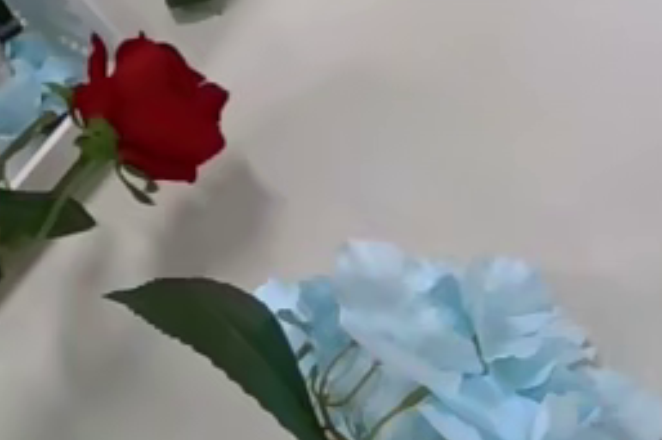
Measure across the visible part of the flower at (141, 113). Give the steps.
Actual size ≈ 5.5 cm
Edges: (116, 143), (184, 63)
Apparent size = √((184 - 116)² + (143 - 63)²) = 105 px
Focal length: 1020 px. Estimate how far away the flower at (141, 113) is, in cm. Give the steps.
Distance = focal length × actual size / apparent size = 1020 × 5.5 / 105 = 53.4 cm
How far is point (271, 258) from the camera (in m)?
0.515
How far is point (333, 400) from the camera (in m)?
0.338
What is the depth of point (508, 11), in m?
0.506
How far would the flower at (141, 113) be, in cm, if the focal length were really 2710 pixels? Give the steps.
Distance = focal length × actual size / apparent size = 2710 × 5.5 / 105 = 142.0 cm
